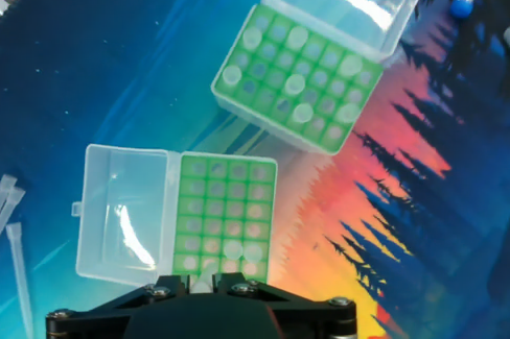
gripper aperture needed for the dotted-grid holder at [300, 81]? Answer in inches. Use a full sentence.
From the image, the width of the dotted-grid holder at [300, 81] is estimated at 3.3 inches.
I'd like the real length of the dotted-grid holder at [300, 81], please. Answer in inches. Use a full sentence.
Along its longest axis, the dotted-grid holder at [300, 81] measures 4.8 inches.
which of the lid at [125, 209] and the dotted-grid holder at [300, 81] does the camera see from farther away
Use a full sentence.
Of the lid at [125, 209] and the dotted-grid holder at [300, 81], the more remote from the camera is the lid.
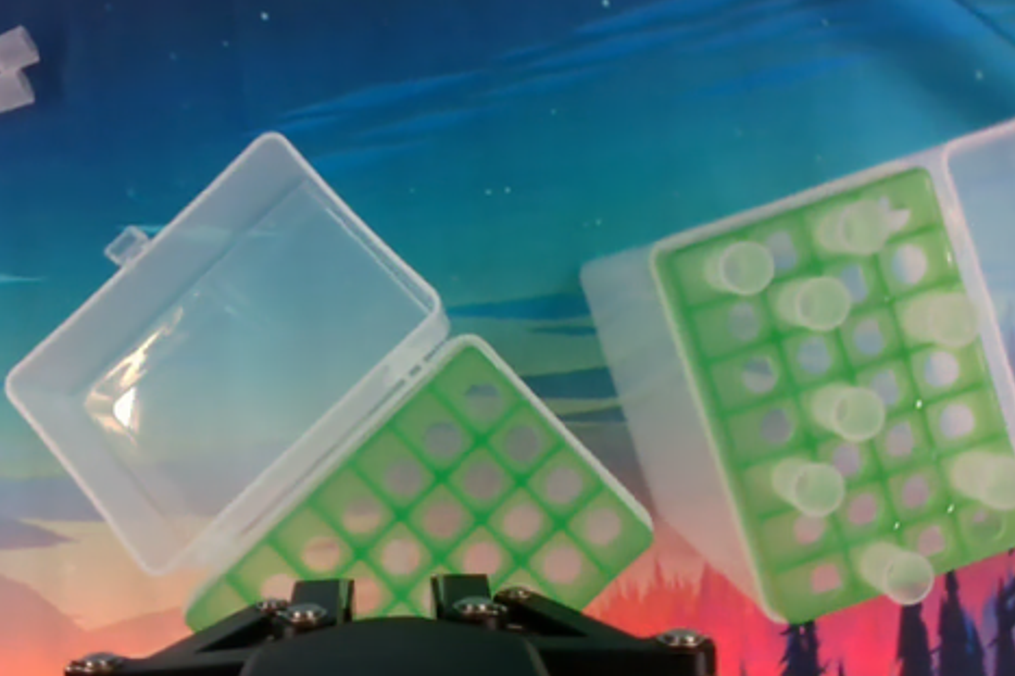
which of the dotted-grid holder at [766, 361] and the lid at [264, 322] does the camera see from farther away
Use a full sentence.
Of the dotted-grid holder at [766, 361] and the lid at [264, 322], the more remote from the camera is the lid.
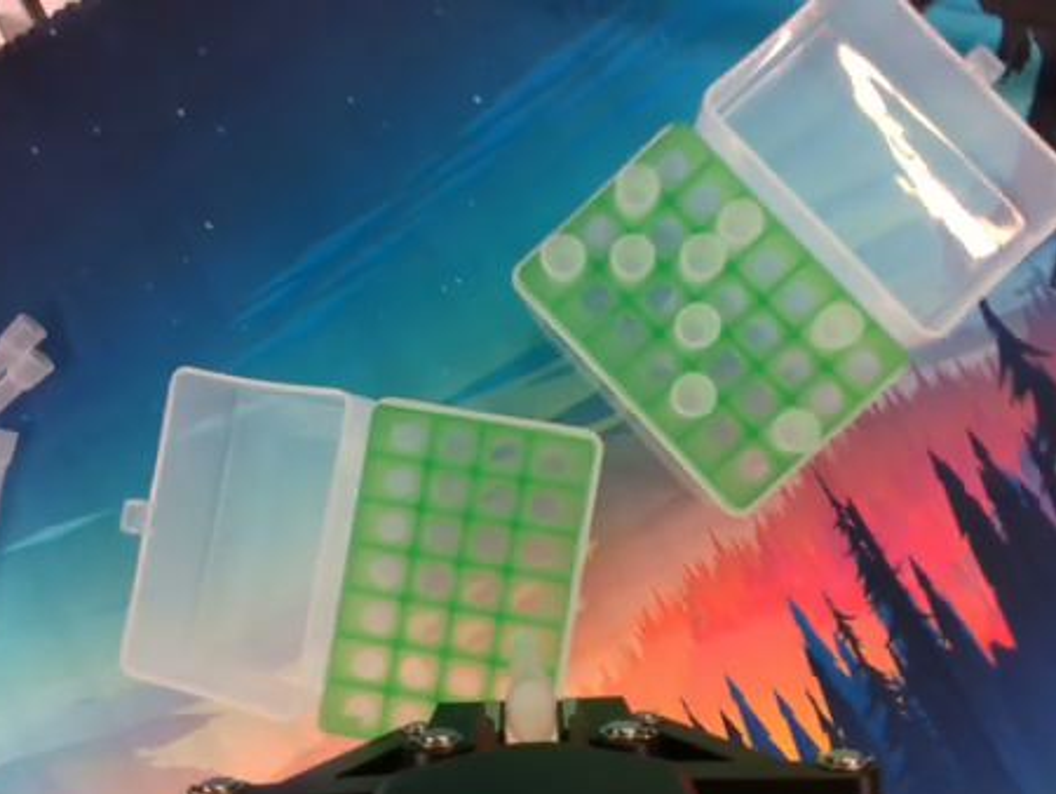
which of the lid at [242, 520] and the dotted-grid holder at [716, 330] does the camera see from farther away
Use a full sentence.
Of the lid at [242, 520] and the dotted-grid holder at [716, 330], the more remote from the camera is the lid.
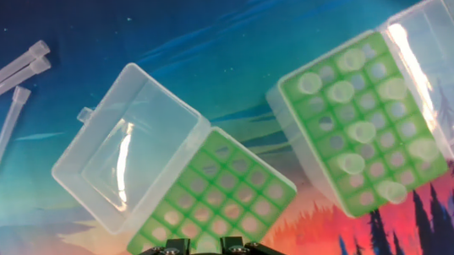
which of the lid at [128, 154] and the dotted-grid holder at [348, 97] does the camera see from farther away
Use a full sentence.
Of the lid at [128, 154] and the dotted-grid holder at [348, 97], the more remote from the camera is the lid.
